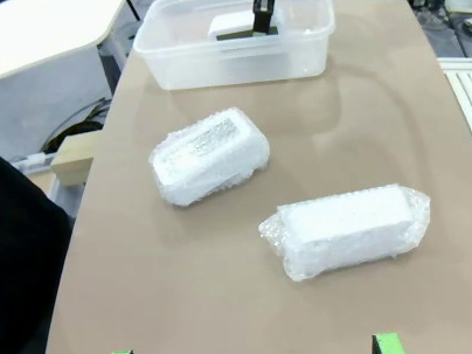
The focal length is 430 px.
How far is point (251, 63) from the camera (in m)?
0.647
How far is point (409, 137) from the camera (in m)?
0.583
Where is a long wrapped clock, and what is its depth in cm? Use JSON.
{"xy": [346, 231], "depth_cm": 43.0}
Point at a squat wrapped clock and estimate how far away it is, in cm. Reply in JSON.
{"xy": [209, 157], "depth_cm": 53.1}
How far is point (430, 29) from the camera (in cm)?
214.0
